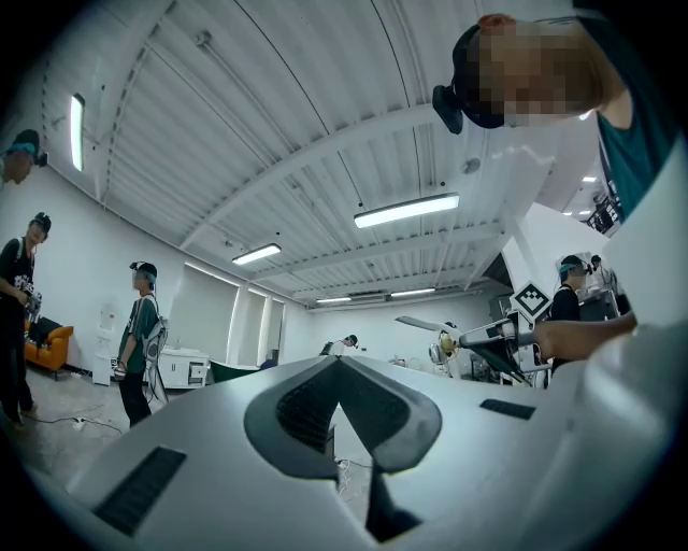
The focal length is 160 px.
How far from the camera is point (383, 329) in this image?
503.2 cm

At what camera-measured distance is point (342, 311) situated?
5741 millimetres

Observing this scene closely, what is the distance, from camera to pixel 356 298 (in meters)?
5.251

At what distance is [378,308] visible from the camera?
17.395 ft

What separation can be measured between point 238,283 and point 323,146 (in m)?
3.854

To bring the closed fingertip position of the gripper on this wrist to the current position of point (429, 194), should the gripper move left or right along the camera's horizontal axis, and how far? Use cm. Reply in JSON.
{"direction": "right", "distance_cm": 105.2}

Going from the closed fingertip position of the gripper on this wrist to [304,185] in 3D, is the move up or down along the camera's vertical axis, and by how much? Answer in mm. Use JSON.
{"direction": "up", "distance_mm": 1042}

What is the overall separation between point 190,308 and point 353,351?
15.508 ft

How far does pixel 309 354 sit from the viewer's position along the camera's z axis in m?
5.651

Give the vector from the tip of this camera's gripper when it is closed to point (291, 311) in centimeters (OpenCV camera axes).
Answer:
(-167.8, 120.9, 524.7)

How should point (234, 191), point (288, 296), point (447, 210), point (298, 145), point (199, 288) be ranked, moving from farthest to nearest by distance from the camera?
point (288, 296) → point (199, 288) → point (447, 210) → point (234, 191) → point (298, 145)

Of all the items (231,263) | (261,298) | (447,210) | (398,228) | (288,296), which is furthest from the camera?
(288,296)

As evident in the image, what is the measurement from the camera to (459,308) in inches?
169.89

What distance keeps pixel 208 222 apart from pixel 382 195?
91.96 inches

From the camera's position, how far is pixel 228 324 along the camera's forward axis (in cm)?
339.5

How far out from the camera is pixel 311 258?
10.513ft

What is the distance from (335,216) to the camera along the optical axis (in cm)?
212.3

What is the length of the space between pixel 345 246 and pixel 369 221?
110.1 centimetres

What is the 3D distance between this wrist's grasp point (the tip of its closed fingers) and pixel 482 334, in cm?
31.6

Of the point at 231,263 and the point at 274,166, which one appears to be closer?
the point at 274,166

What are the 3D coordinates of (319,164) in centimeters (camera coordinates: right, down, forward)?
(-20.5, -109.0, 141.2)

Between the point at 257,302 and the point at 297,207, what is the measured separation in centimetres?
343.7

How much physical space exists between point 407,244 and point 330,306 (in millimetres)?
3943

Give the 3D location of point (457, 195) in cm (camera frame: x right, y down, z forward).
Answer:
(115.0, -78.4, 130.6)

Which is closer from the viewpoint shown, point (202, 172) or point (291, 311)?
point (202, 172)

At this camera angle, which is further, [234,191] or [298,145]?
[234,191]

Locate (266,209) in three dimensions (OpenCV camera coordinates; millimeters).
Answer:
(-983, -864, 1949)
